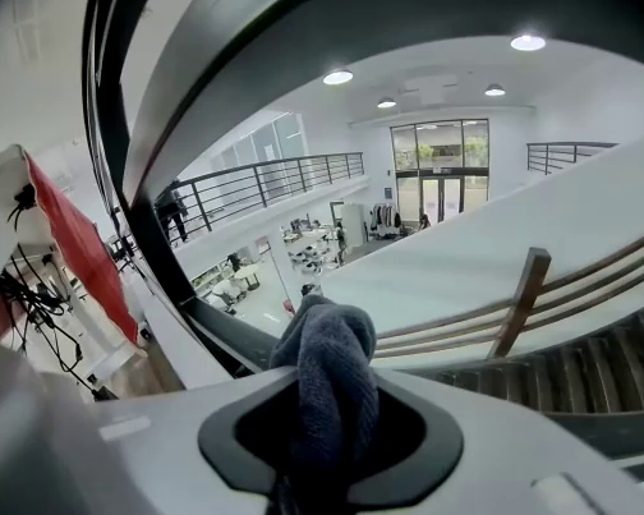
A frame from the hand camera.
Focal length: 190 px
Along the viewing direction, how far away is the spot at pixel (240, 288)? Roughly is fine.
7.4 m

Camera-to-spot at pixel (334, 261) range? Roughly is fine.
6.3 m

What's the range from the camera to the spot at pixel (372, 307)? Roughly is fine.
2.1 m

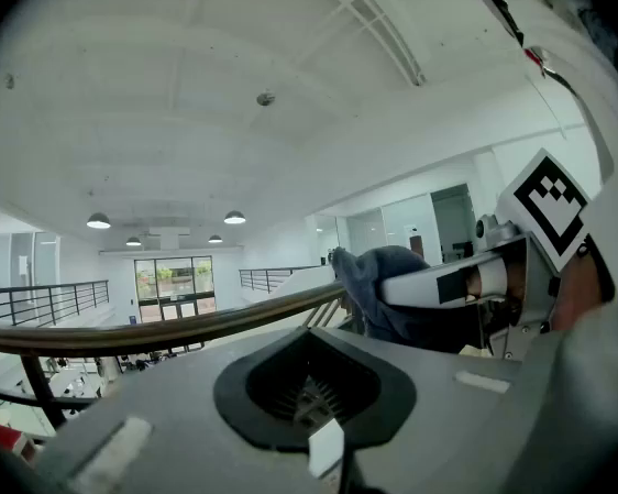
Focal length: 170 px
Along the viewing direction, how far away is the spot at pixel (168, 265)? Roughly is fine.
5.9 m

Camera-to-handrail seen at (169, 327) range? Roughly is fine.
0.3 m

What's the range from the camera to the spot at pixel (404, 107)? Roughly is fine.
1.8 m

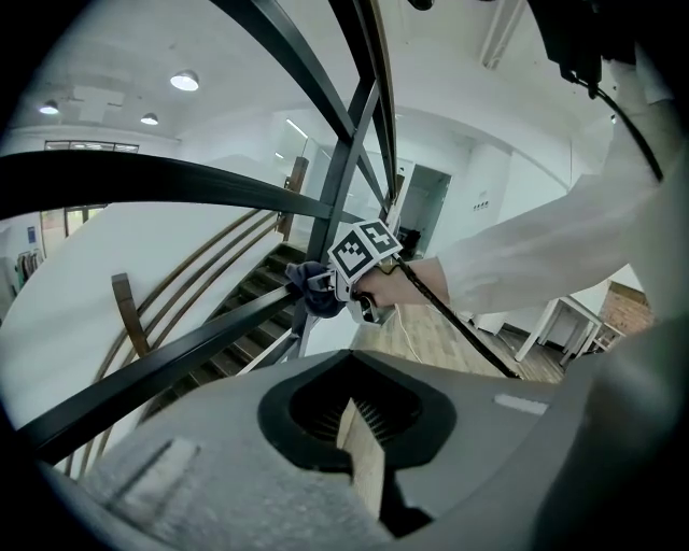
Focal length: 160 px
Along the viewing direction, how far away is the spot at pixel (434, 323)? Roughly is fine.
1.3 m

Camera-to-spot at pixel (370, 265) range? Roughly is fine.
0.2 m

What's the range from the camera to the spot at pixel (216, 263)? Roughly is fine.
1.4 m

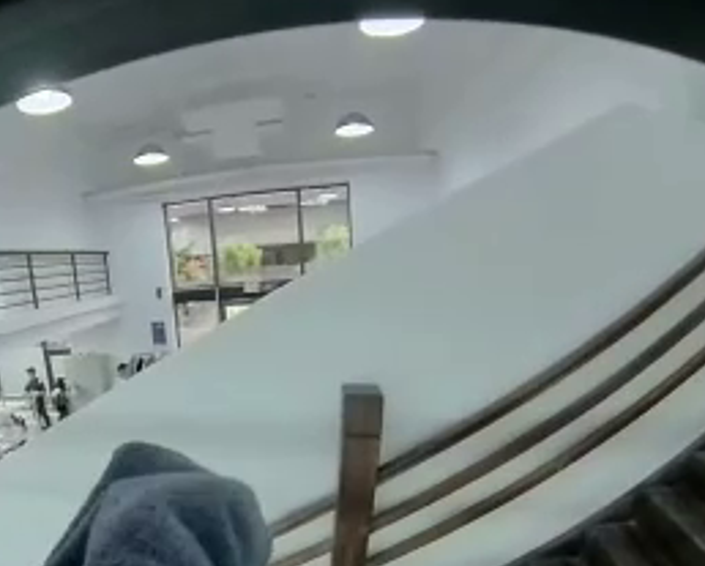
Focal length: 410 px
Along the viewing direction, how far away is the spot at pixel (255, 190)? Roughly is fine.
7.7 m

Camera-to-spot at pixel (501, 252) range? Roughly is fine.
1.6 m

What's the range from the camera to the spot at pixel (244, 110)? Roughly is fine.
5.7 m

